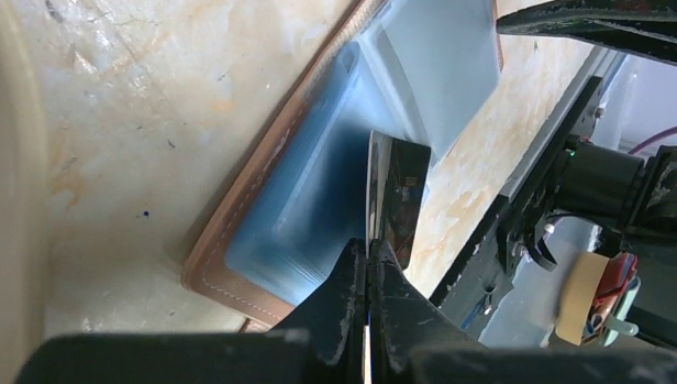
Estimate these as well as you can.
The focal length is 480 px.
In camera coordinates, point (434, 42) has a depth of 17 centimetres.
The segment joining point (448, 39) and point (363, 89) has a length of 5 centimetres.
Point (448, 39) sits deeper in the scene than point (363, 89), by 3 centimetres.
